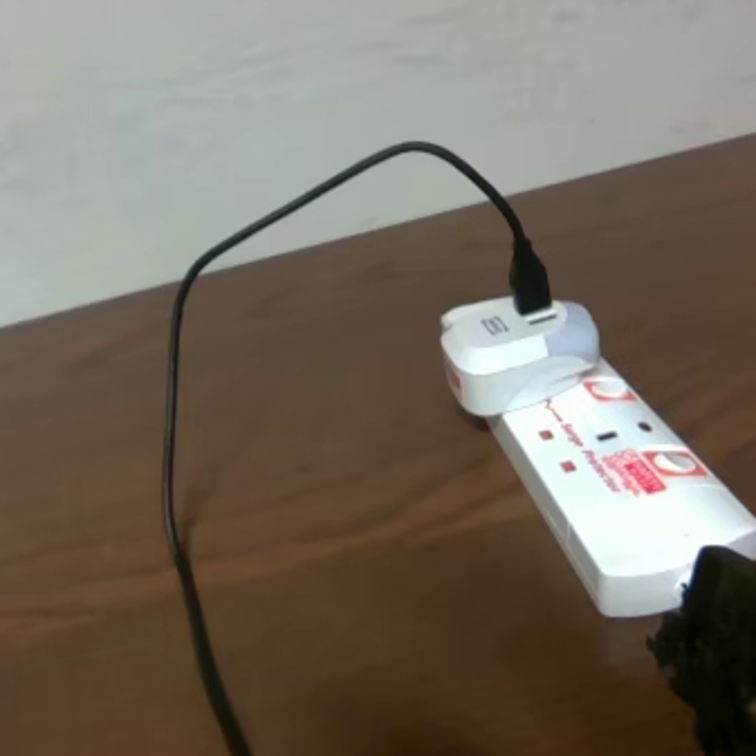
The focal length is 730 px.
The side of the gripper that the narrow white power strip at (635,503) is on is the right.
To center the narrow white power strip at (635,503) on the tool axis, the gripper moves 0.129 m to the right and 0.094 m down.
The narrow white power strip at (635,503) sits 0.279 m from the camera.
